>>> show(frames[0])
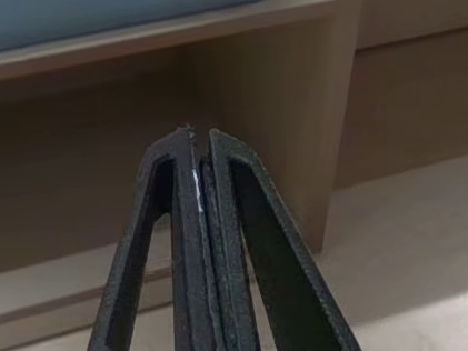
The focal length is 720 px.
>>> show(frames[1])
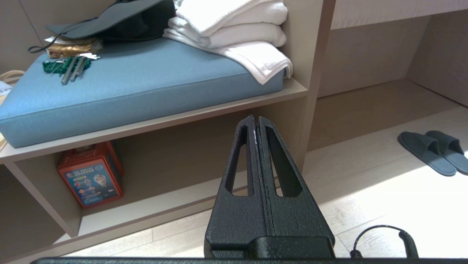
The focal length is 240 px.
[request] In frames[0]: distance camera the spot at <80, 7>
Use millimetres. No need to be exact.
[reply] 729 millimeters.
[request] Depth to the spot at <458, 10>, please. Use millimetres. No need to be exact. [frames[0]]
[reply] 1655 millimeters.
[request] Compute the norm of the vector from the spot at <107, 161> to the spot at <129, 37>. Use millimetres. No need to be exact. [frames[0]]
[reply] 418 millimeters.
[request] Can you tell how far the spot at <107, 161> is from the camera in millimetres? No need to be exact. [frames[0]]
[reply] 1139 millimeters.
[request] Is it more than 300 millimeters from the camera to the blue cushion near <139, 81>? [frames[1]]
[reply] Yes.
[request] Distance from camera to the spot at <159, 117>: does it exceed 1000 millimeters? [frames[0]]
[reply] Yes.
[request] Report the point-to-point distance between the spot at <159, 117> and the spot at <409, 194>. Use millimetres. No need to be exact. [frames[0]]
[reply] 433 millimeters.
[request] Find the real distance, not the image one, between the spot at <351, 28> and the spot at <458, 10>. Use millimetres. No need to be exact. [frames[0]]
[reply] 874 millimeters.
